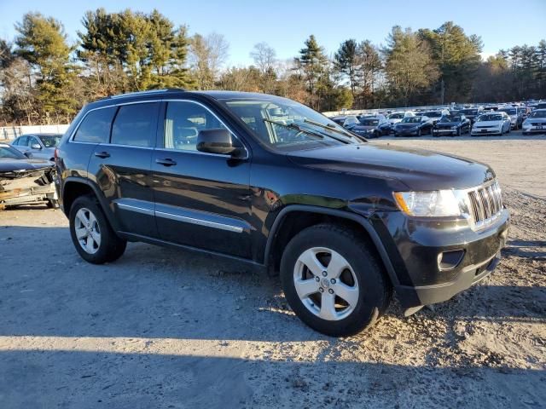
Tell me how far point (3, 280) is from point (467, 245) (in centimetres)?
478

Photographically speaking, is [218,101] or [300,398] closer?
[300,398]

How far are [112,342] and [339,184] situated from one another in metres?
2.15

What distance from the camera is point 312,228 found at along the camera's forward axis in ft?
10.8

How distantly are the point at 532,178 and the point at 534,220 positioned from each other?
521cm

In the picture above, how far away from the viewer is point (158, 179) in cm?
427

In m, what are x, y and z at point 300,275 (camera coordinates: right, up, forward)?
(0.21, -0.55, 3.38)

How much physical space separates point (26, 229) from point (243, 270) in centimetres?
473

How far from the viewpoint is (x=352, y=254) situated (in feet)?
10.1

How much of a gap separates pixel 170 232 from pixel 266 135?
4.50 feet

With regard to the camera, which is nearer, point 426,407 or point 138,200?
point 426,407

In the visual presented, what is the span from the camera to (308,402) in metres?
2.59

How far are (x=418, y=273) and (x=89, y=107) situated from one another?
441 cm

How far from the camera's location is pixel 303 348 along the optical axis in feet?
10.4

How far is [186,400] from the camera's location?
268 centimetres

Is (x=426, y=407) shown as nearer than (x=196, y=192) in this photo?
Yes

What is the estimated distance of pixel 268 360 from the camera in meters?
3.07

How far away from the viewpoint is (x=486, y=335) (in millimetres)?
3271

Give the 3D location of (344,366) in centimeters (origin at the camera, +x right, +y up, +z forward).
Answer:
(48, -109, 294)

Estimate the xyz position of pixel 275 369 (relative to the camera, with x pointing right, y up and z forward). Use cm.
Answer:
(2, -111, 295)

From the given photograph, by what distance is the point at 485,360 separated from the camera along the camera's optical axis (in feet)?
9.70

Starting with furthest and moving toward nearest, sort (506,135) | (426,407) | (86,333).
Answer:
(506,135), (86,333), (426,407)

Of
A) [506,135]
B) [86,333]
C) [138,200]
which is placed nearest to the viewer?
[86,333]
